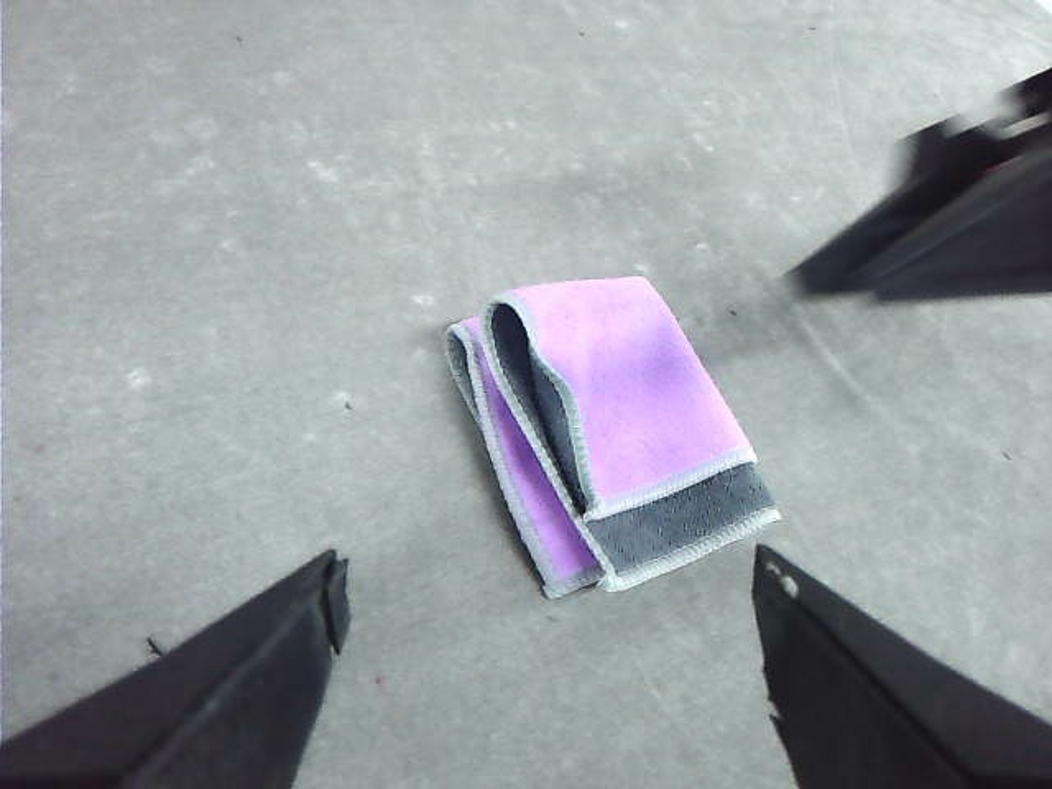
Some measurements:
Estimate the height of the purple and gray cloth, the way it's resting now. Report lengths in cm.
The purple and gray cloth rises 4.8 cm from the tabletop.
